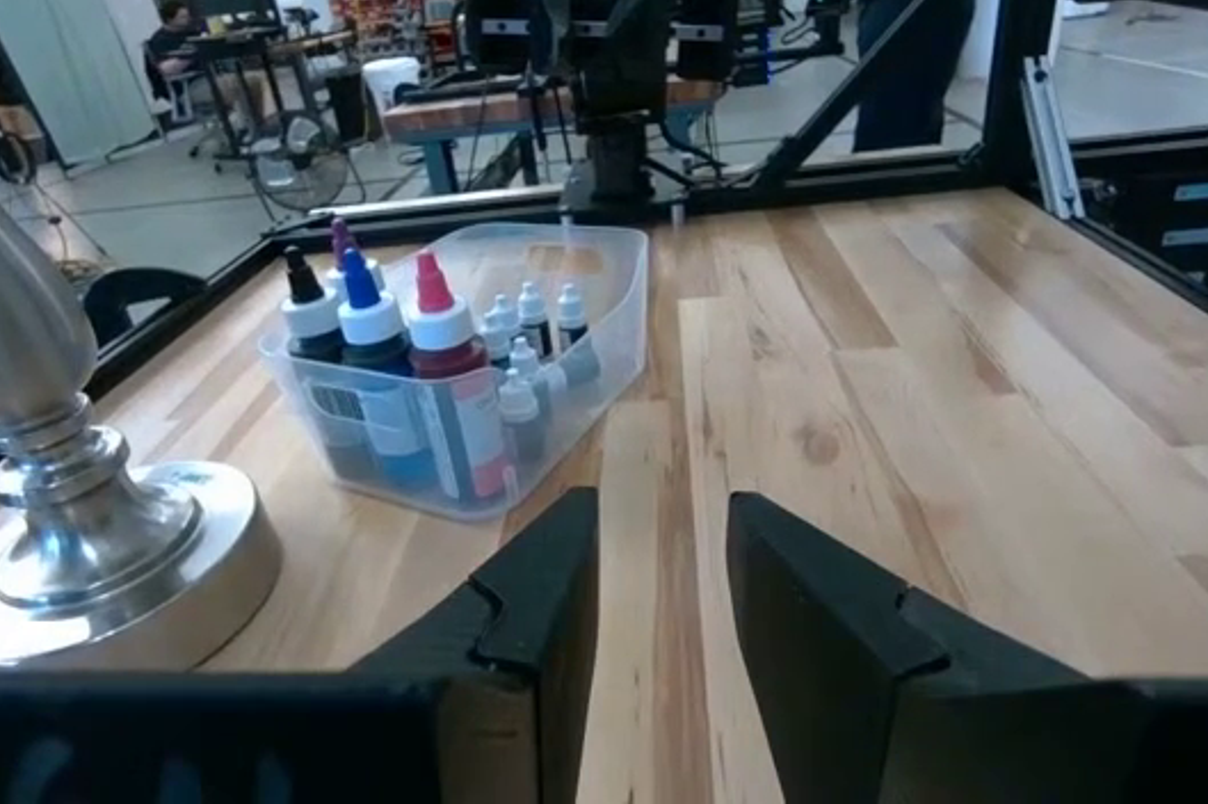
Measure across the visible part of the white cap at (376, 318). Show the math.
True span ≈ 2.6 cm
Endpoints: (344, 329), (398, 311)
Apparent span = sqrt((398 - 344)^2 + (329 - 311)^2) = 57 px
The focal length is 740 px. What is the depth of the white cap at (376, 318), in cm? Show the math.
Distance = focal length * true span / apparent span = 740 * 2.6 / 57 = 33.8 cm
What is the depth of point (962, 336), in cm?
42.7
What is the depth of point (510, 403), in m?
0.35
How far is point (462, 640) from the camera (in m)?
0.06
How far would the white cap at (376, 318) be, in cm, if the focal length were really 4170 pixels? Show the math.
Distance = focal length * true span / apparent span = 4170 * 2.6 / 57 = 190.2 cm
